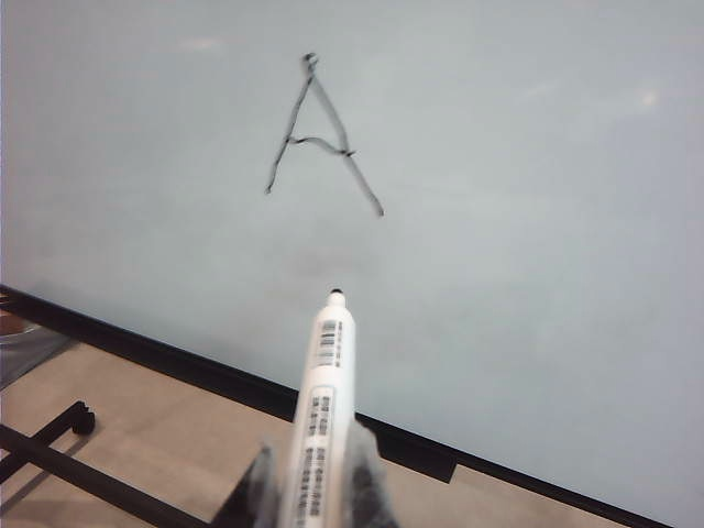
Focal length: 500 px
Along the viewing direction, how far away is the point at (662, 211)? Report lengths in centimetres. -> 29.7 cm
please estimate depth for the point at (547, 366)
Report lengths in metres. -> 0.376 m
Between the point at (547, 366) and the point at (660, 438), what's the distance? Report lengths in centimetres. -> 9.2 cm
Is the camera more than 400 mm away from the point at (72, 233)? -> yes
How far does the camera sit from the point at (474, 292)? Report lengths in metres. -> 0.374 m
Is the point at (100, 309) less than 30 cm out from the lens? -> no
